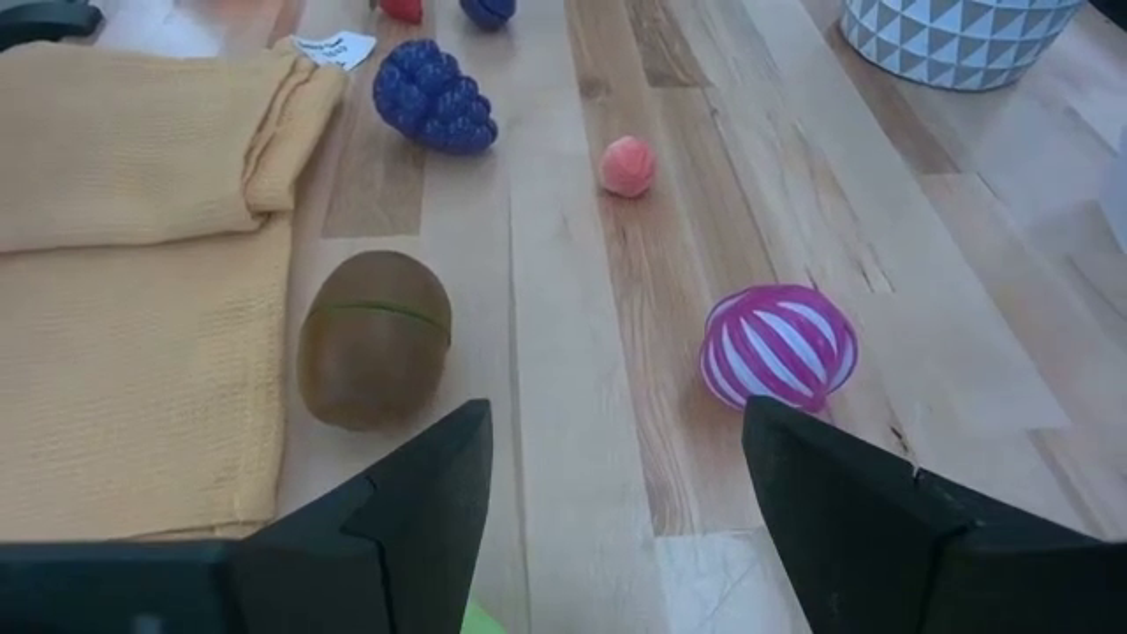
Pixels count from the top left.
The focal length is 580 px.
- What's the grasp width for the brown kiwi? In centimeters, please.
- 4.9 cm.
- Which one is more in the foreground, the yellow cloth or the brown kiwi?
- The brown kiwi.
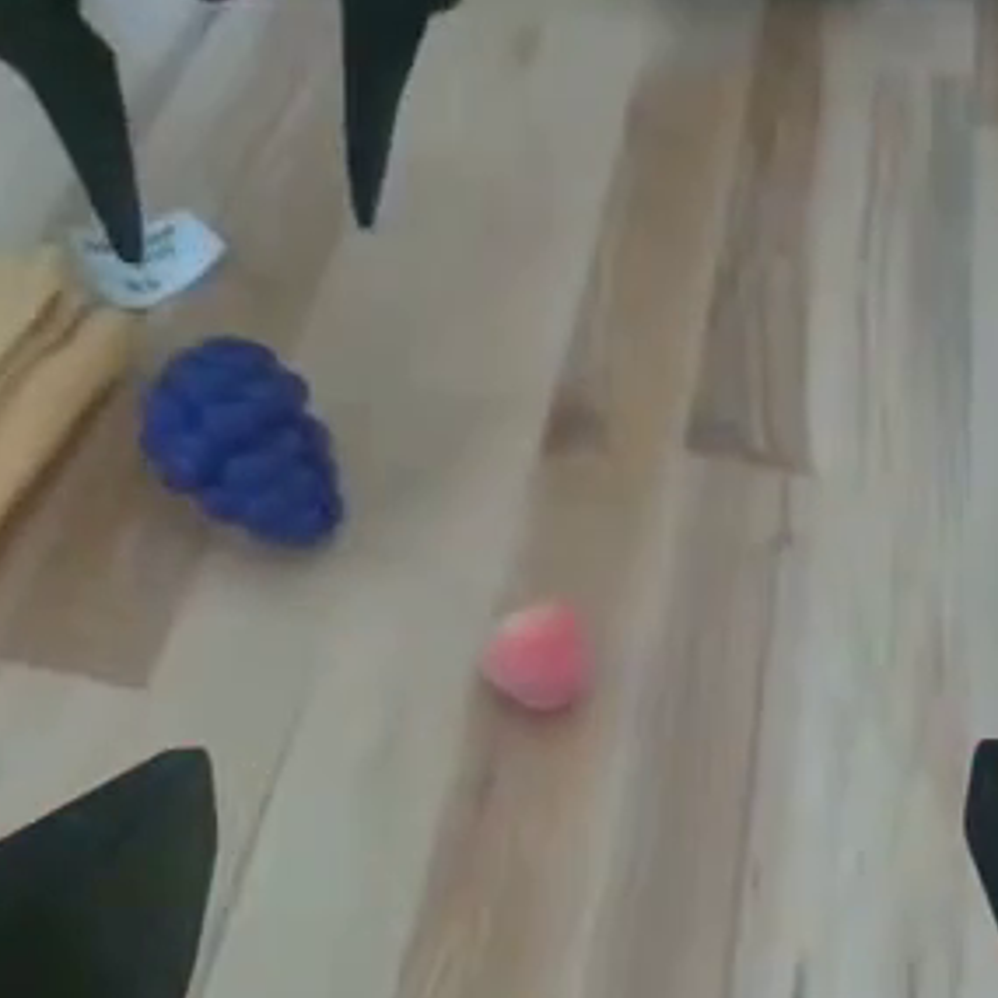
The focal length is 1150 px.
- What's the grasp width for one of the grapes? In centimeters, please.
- 6.1 cm.
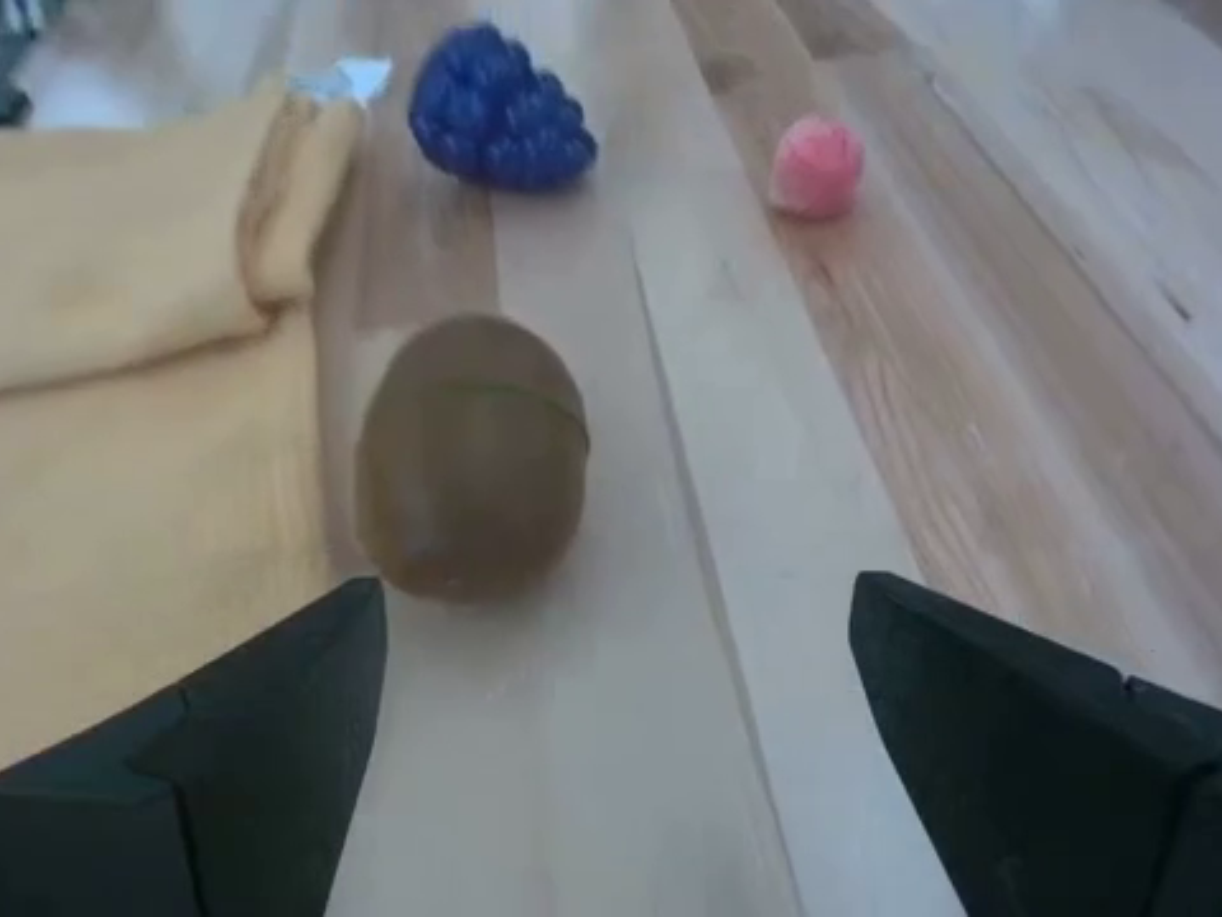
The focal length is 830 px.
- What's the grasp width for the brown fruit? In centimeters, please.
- 4.9 cm.
